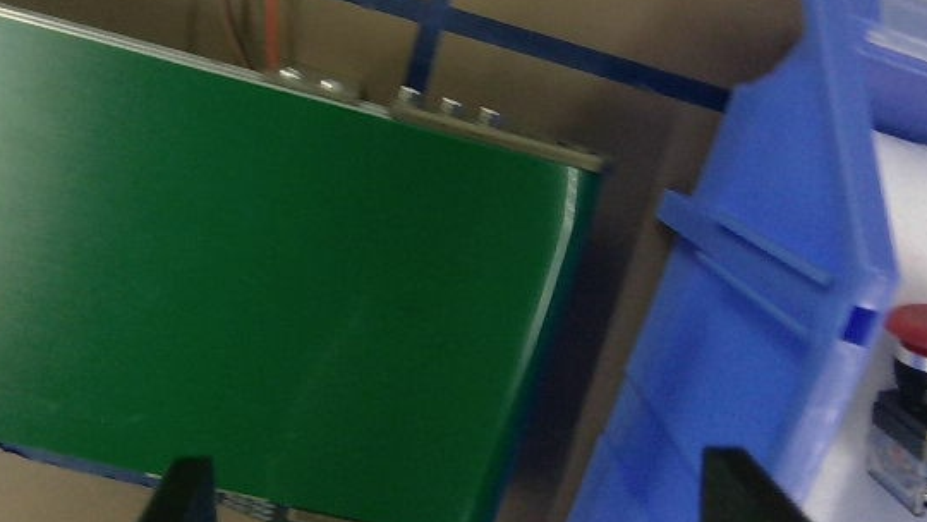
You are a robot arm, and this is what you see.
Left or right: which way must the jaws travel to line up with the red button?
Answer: right
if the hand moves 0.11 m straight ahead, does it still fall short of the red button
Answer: yep
